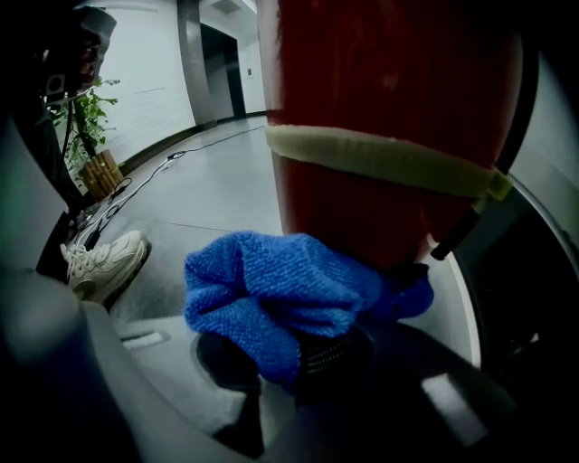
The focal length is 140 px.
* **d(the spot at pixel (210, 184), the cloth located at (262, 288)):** 0.418 metres
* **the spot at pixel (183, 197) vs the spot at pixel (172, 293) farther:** The spot at pixel (183, 197)
